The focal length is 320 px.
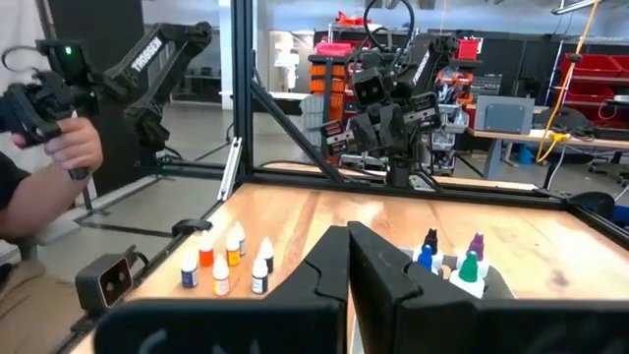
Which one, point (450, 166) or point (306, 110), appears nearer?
point (450, 166)

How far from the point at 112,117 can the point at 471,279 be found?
2.884 m

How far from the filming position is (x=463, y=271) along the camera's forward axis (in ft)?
0.878

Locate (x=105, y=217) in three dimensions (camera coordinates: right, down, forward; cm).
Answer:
(-150.5, 28.4, 225.7)

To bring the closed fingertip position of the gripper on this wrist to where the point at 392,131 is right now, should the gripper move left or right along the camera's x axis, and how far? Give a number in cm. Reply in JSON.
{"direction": "right", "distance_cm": 10.2}

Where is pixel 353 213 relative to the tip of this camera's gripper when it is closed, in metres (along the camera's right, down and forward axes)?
(0.062, 0.051, 0.513)

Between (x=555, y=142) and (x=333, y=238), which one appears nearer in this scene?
(x=333, y=238)

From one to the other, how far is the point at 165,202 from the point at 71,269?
937 millimetres

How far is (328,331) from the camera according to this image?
0.118 feet

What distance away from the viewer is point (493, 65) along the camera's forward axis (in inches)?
162.53

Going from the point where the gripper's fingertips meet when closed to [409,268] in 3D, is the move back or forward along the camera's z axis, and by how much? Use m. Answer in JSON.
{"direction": "back", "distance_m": 0.039}

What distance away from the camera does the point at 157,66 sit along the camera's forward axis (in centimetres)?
72.6

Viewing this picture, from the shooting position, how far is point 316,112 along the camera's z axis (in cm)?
266.5

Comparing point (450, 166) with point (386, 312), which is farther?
point (450, 166)

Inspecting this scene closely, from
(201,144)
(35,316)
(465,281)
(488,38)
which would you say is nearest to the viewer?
(465,281)

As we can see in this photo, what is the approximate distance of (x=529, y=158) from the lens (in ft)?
11.802

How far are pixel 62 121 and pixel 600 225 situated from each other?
96.0 centimetres

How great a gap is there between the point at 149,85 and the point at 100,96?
0.112 metres

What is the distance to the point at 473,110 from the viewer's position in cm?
218.5

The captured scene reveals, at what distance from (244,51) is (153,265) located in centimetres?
44.9

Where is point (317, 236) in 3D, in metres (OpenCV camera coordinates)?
(0.003, 0.097, 0.530)

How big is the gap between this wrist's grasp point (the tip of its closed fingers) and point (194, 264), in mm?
332

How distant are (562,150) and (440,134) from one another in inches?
33.64

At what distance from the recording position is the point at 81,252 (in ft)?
6.005

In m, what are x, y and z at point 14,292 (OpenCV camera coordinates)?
(-0.630, 0.239, 0.660)

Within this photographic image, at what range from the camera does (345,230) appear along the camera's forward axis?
0.097m

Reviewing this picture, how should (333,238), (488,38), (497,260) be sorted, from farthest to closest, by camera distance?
(488,38) > (497,260) > (333,238)
